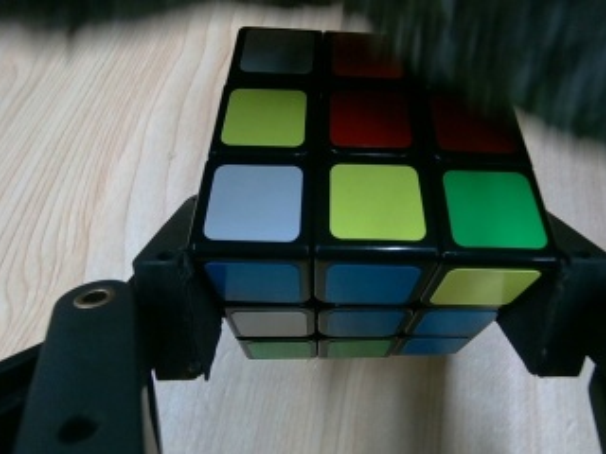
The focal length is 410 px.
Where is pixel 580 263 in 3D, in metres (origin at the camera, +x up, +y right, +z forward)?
(-0.006, 0.047, 0.067)

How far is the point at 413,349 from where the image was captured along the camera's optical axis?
0.329ft

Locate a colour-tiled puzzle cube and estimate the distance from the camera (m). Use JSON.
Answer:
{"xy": [372, 201], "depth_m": 0.075}

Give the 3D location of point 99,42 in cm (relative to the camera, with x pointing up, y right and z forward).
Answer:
(10.7, -11.7, 24.4)

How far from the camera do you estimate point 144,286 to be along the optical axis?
0.072m

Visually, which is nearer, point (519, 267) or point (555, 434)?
point (519, 267)

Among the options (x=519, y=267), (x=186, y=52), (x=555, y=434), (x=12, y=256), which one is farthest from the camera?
(x=186, y=52)

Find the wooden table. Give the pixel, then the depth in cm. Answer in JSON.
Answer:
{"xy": [42, 171], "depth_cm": 20.0}

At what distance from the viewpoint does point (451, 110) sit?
8.6cm

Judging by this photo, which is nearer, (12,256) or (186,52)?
(12,256)

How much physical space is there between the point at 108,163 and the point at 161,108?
38mm

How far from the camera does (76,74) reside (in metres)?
0.232

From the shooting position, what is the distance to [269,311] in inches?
3.40

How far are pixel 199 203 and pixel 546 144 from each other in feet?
0.488

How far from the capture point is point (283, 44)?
0.098 m

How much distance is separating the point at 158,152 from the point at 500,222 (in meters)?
0.163

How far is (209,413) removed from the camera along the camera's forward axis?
0.135 metres

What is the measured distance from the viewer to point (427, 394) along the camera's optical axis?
12.6cm
